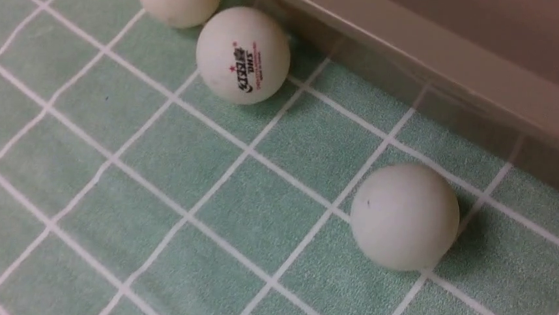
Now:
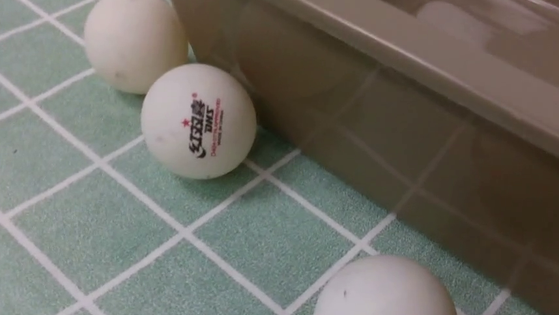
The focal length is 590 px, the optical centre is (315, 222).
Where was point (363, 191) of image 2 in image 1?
[386, 92]
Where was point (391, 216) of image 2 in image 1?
[412, 109]
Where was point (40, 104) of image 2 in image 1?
[113, 49]
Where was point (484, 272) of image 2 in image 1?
[490, 152]
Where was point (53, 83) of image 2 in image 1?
[118, 27]
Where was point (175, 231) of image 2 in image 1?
[241, 150]
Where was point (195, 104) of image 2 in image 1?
[236, 51]
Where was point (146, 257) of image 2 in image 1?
[223, 175]
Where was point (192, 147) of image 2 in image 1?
[241, 86]
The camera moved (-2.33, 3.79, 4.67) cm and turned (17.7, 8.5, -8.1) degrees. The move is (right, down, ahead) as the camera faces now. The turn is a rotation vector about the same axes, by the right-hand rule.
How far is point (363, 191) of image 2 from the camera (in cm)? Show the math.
Match in image 1: (386, 92)
Lens distortion: small
With the camera's turn undone = (386, 92) rotated by (-17.7, -8.5, 8.1) degrees = (302, 281)
Disparity in y = 281 − 191 = 90 px
Pixels from centre = 281 − 222 = 59 px
Depth = (focal length × move down − pixels from centre × move ahead) / disparity = (590 × 3.79 − 59 × 4.67) / 90 = (2236.1 − 275.53) / 90 = 1960.57 / 90 = 21.8 cm
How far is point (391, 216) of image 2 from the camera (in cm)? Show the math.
Match in image 1: (412, 109)
Lens distortion: small
With the camera's turn undone = (412, 109) rotated by (-17.7, -8.5, 8.1) degrees = (325, 301)
Disparity in y = 301 − 216 = 85 px
Pixels from centre = 301 − 222 = 79 px
Depth = (focal length × move down − pixels from centre × move ahead) / disparity = (590 × 3.79 − 79 × 4.67) / 85 = (2236.1 − 368.93) / 85 = 1867.17 / 85 = 22.0 cm
